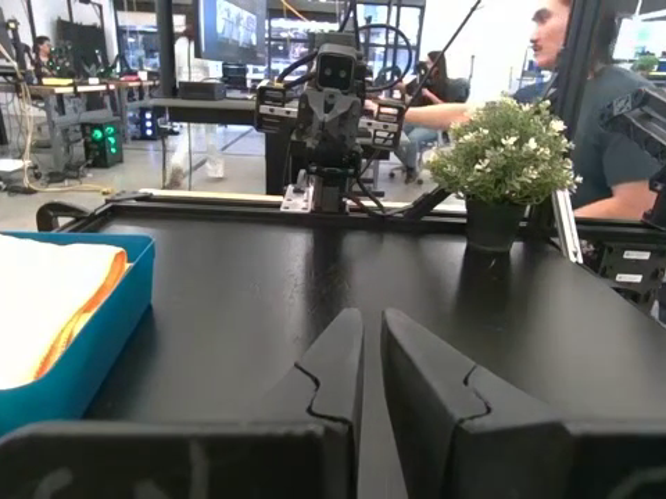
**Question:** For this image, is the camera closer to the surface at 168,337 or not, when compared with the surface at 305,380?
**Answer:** no

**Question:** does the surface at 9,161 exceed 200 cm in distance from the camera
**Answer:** yes

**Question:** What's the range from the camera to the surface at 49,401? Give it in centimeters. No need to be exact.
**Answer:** approximately 27 cm

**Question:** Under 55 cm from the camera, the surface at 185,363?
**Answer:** yes

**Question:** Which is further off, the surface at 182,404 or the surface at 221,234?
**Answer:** the surface at 221,234

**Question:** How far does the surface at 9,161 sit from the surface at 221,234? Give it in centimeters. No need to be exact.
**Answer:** approximately 434 cm

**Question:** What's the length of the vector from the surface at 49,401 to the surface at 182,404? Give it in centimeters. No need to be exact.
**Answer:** approximately 9 cm

